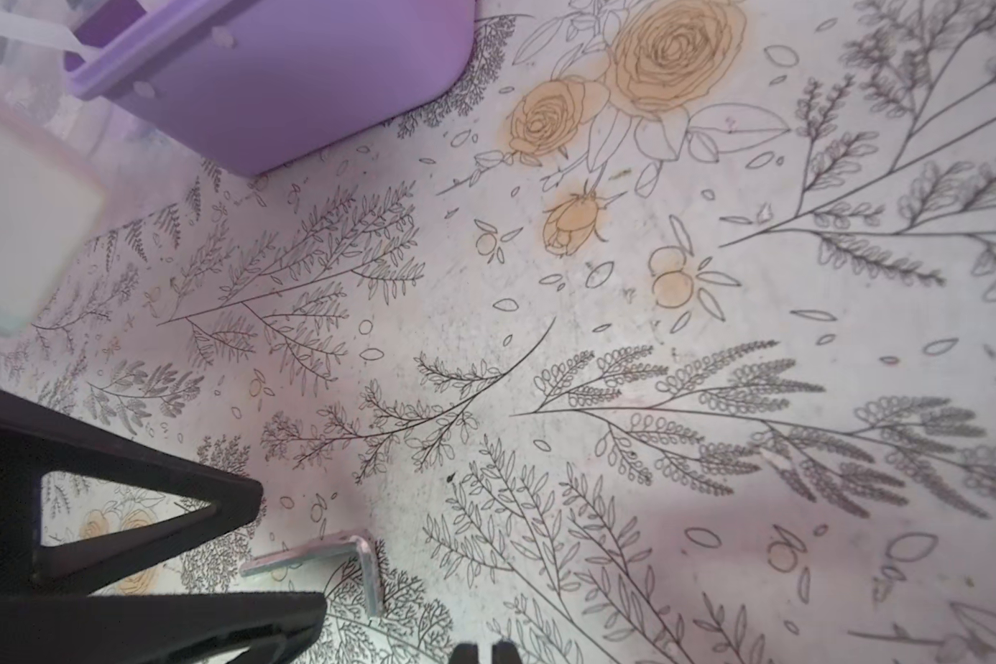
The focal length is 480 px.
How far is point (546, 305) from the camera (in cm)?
15.1
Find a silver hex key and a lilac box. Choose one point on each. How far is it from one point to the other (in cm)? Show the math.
Silver hex key: at (317, 550), depth ≈ 17.5 cm
Lilac box: at (288, 75), depth ≈ 17.3 cm
Difference across the image ≈ 16.0 cm
Depth difference = 17.5 − 17.3 = 0.2 cm
Total distance = √(difference across the image² + depth difference²) = √(16.0² + 0.2²) = 16.0 cm
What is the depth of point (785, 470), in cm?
11.3
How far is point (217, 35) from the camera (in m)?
0.156
